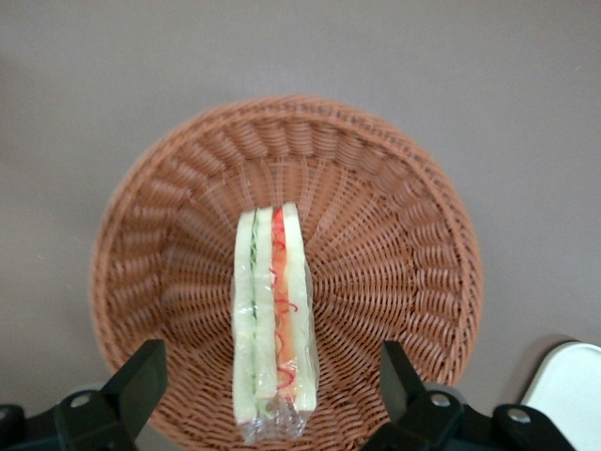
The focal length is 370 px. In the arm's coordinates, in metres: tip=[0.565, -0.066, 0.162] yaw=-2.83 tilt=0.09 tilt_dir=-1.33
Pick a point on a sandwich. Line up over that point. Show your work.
Sandwich: pixel (274, 324)
Spot straight below the gripper: (282, 304)
Error right in the picture ≈ -0.006 m
Error up in the picture ≈ -0.011 m
Picture right, in the arm's axes = (cos(yaw), sin(yaw)) = (cos(-2.83), sin(-2.83)) = (-0.952, -0.307)
Picture up, in the arm's axes = (-sin(yaw), cos(yaw)) = (0.307, -0.952)
Move = error right · picture right + error up · picture up = -0.006 · (-0.952, -0.307) + (-0.011) · (0.307, -0.952) = (0.002, 0.012) m
Target = tip + move = (0.565, -0.066) + (0.002, 0.012) = (0.567, -0.054) m
Length of the move = √(0.002² + 0.012²) = 0.012 m
Lined up before moving (within 0.02 m)? 0.012 < 0.02, so yes
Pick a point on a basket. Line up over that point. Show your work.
Basket: pixel (394, 188)
Spot straight below the gripper: (282, 304)
Error right in the picture ≈ 0.087 m
Error up in the picture ≈ 0.075 m
Picture right, in the arm's axes = (cos(yaw), sin(yaw)) = (cos(-2.83), sin(-2.83)) = (-0.952, -0.307)
Picture up, in the arm's axes = (-sin(yaw), cos(yaw)) = (0.307, -0.952)
Move = error right · picture right + error up · picture up = 0.087 · (-0.952, -0.307) + 0.075 · (0.307, -0.952) = (-0.060, -0.098) m
Target = tip + move = (0.565, -0.066) + (-0.060, -0.098) = (0.505, -0.164) m
Length of the move = √((-0.060)² + (-0.098)²) = 0.115 m
Lined up before moving (within 0.02 m)? 0.115 ≥ 0.02, so no
